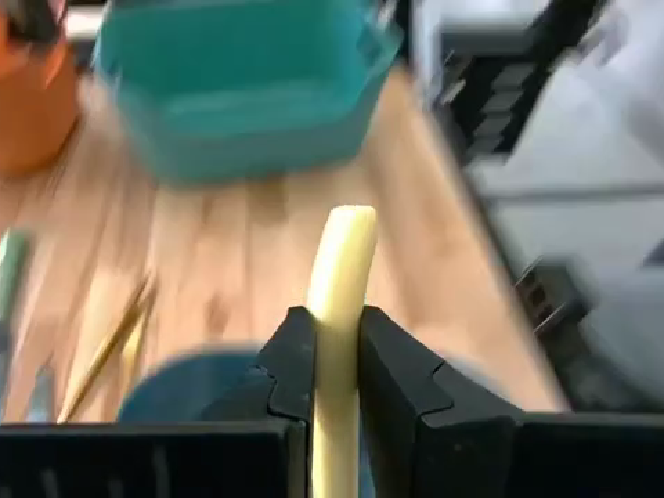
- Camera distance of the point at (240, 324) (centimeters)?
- Around 36.7 cm.
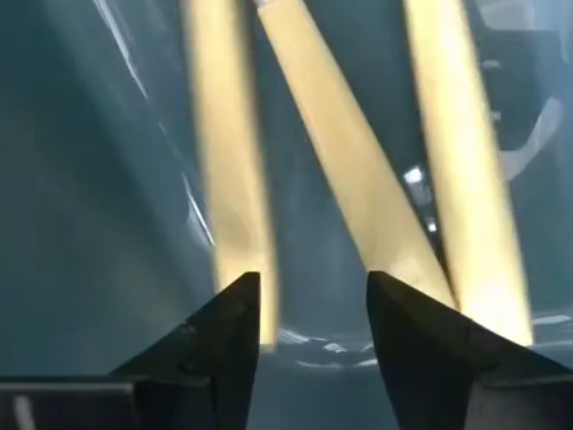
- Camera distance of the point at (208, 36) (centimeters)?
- Around 10.5 cm.
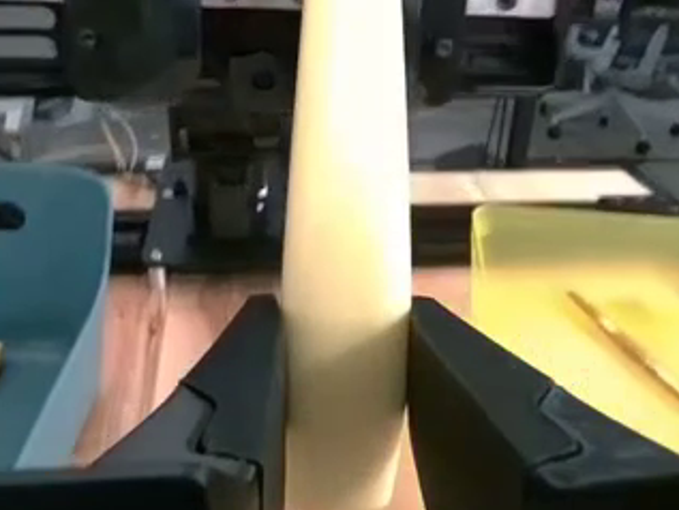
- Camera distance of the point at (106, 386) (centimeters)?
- Around 40.3 cm.
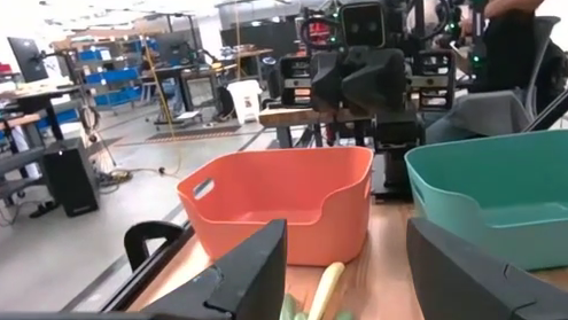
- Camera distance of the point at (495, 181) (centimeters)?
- Around 55.0 cm.
